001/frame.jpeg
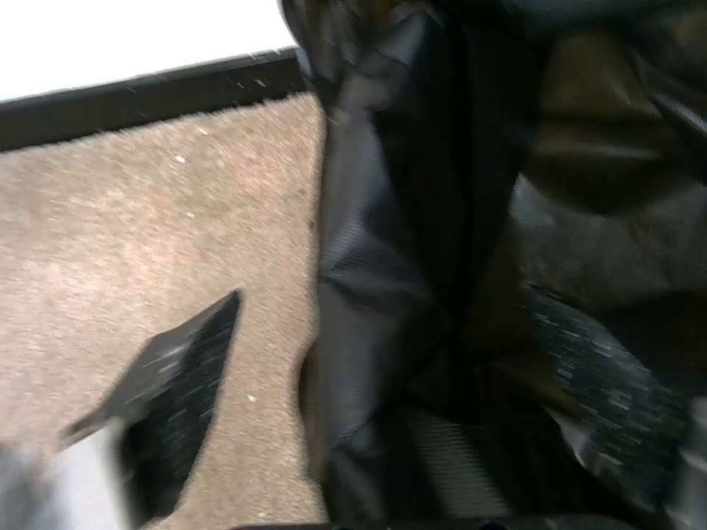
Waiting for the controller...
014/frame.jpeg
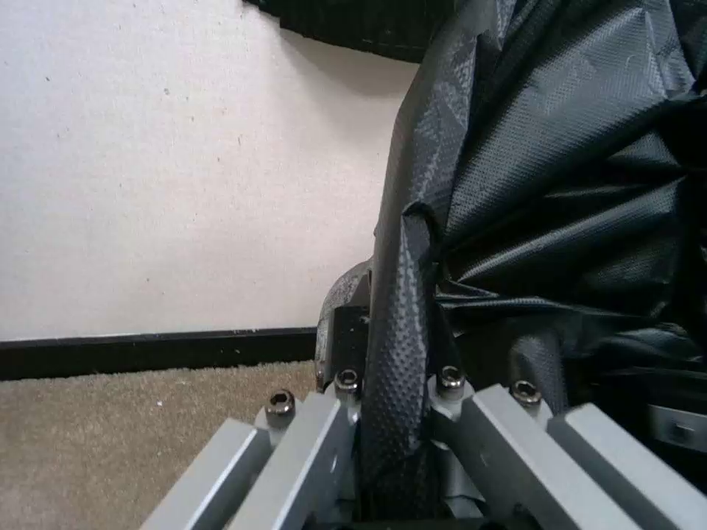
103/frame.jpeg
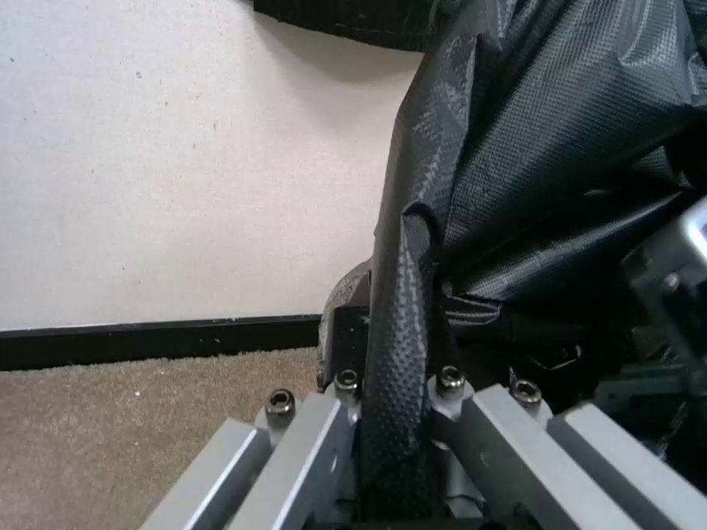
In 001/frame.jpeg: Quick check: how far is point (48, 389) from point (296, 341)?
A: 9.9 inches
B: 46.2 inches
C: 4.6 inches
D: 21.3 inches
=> A
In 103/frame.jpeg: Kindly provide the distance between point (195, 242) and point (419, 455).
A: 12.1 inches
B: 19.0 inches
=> B
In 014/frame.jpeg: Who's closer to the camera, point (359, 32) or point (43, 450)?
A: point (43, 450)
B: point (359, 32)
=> B
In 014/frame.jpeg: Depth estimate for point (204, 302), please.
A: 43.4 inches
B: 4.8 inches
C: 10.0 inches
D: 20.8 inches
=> D
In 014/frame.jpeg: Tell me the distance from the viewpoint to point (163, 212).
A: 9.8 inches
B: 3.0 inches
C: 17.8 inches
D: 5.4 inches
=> C
